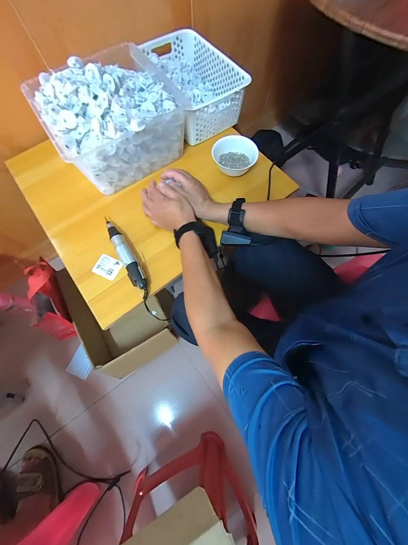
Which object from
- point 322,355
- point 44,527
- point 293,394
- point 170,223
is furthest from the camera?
point 44,527

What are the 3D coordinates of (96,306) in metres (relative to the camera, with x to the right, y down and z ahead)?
(-0.237, 0.075, 0.452)

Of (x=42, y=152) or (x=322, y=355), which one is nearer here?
(x=322, y=355)

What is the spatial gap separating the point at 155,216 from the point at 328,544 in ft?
1.529

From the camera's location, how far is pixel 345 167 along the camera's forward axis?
1.088m

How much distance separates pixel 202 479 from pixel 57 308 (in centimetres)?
68.0

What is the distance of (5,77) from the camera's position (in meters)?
0.492

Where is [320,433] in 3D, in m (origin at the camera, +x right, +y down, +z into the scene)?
(0.085, 0.117, 0.150)

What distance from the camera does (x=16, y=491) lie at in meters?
0.678

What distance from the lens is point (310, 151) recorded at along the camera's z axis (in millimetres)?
1083

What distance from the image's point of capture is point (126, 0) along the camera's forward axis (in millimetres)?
553

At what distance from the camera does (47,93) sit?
455 mm

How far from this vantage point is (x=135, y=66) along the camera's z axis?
53.9cm

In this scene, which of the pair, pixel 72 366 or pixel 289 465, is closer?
pixel 289 465

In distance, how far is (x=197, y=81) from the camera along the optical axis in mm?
601

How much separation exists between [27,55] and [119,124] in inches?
12.69

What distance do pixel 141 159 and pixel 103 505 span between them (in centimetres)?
110.0

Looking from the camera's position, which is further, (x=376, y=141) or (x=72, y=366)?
(x=376, y=141)

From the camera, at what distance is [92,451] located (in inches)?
29.15

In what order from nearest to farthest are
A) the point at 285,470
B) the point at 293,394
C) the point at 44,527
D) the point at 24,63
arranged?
the point at 285,470 < the point at 293,394 < the point at 24,63 < the point at 44,527

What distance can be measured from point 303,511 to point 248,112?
1.351 meters

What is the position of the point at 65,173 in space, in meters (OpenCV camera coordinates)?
(-0.381, -0.271, 0.567)

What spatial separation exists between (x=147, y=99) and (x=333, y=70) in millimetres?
1131
